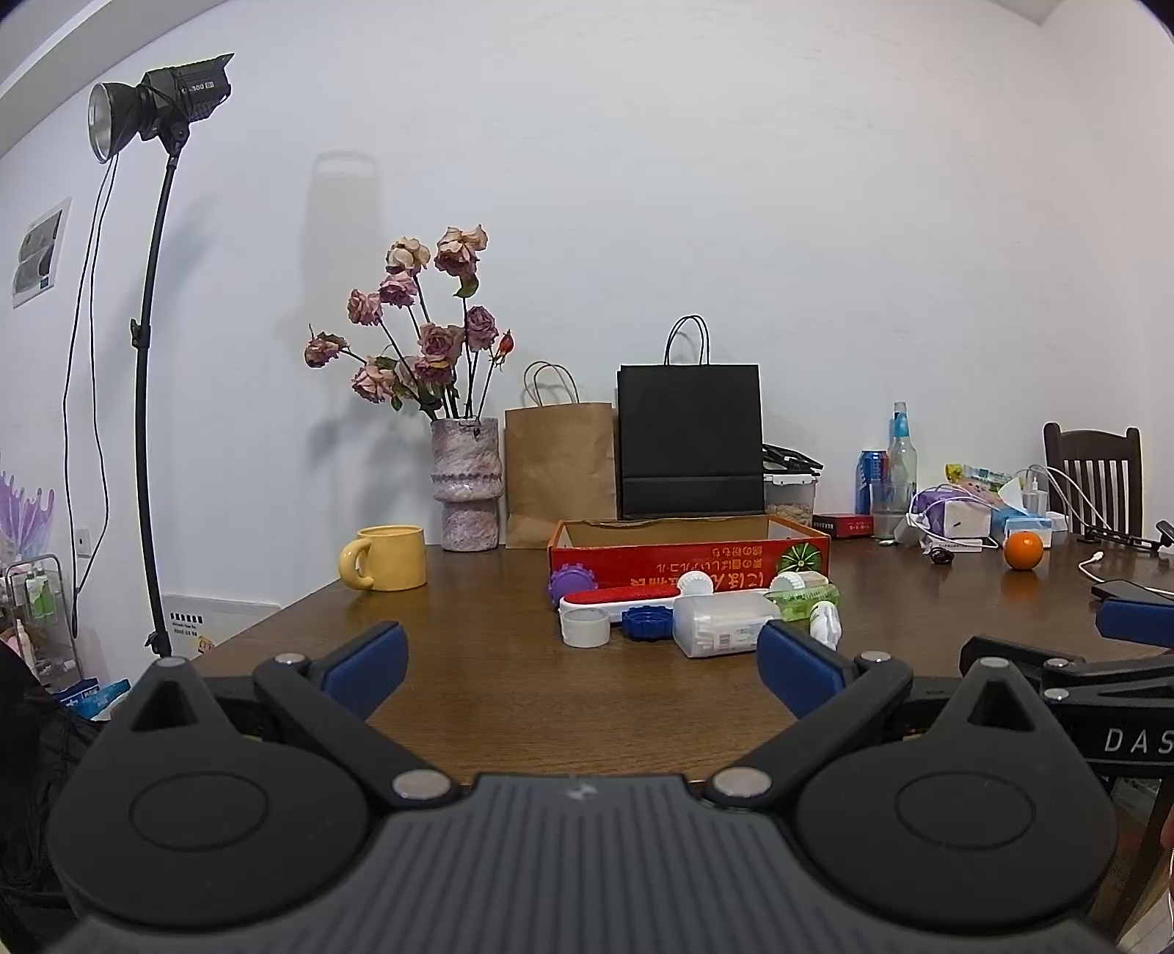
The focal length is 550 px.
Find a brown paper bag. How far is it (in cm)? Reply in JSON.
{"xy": [560, 448], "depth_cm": 101.0}
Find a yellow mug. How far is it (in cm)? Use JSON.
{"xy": [385, 561], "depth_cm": 68.7}
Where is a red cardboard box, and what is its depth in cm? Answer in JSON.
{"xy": [739, 551], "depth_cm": 60.0}
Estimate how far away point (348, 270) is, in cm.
105.7
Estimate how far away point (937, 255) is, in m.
1.002
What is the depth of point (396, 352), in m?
1.046
